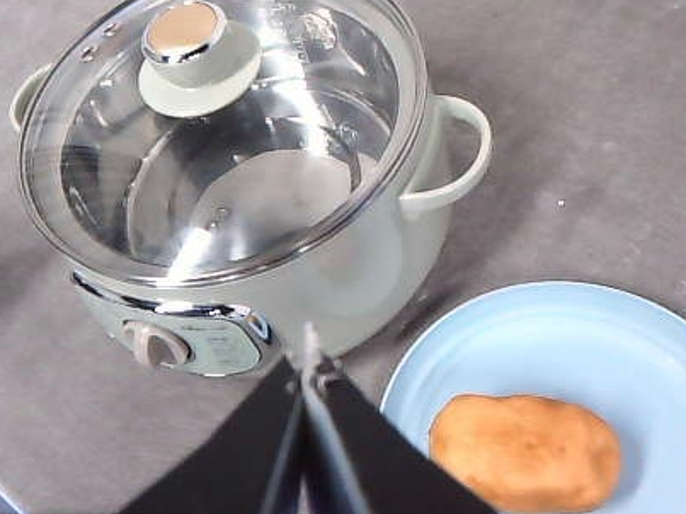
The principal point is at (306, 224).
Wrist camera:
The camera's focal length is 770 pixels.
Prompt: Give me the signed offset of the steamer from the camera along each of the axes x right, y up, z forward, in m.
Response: (0.020, -0.030, 0.410)

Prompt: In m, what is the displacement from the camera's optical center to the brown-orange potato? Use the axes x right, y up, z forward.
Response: (0.107, -0.111, 0.373)

